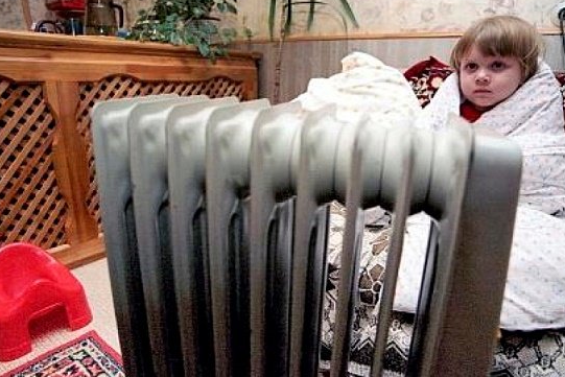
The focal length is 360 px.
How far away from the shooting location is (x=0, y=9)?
185 cm

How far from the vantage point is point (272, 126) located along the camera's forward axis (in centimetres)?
41

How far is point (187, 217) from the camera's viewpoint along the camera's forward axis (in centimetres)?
48

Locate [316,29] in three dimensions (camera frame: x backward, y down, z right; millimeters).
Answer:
(-1592, -703, 153)

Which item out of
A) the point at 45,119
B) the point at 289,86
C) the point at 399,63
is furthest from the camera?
the point at 289,86

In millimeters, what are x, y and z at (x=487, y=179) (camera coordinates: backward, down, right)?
(-330, -9, 189)

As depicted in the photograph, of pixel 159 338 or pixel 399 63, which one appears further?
pixel 399 63

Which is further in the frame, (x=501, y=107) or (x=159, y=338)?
(x=501, y=107)

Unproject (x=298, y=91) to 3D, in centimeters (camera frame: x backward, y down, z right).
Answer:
(-169, -46, 7)

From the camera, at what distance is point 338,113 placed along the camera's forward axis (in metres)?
0.92

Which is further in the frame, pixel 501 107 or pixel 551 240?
pixel 501 107

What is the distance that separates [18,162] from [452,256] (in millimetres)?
1312

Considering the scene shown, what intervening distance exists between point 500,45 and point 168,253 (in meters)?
0.86

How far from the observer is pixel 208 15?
155 centimetres

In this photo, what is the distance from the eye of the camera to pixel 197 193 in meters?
0.48

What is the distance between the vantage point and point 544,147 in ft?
2.58

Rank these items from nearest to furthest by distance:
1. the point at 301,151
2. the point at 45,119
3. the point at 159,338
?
the point at 301,151 < the point at 159,338 < the point at 45,119

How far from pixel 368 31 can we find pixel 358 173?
130 centimetres

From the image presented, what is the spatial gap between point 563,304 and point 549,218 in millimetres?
194

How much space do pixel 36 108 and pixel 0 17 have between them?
3.70ft

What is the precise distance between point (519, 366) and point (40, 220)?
139 cm

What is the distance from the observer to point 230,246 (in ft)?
1.59

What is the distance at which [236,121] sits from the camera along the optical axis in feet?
1.44
